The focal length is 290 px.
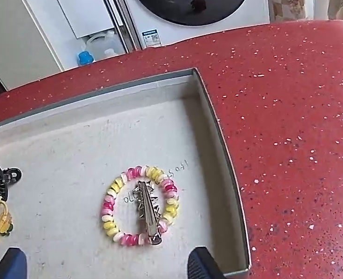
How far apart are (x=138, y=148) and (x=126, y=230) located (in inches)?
3.48

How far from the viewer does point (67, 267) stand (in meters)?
0.200

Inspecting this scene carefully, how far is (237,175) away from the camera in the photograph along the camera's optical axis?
23.9 centimetres

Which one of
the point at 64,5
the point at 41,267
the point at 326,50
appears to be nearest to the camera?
the point at 41,267

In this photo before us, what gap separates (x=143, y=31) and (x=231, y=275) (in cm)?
117.7

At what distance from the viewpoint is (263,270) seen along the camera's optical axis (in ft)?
0.591

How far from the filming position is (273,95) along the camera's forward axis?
300mm

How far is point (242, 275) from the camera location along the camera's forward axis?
0.152 metres

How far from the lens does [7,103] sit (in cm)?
42.1

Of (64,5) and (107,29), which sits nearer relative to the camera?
(64,5)

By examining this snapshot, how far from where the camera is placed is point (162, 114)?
0.307 m

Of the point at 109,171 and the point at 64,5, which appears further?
the point at 64,5

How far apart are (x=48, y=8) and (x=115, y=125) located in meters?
0.900

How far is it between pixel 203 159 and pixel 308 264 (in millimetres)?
126

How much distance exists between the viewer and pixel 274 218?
0.677ft

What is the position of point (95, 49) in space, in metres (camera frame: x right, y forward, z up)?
(-0.327, 1.243, 0.420)

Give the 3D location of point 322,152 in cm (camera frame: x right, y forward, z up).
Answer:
(14.0, 23.9, -0.7)

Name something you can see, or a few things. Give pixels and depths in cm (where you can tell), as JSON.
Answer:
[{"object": "shallow grey tray", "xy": [225, 160], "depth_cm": 21.2}, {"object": "pink-and-yellow coil bracelet", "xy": [108, 208]}]
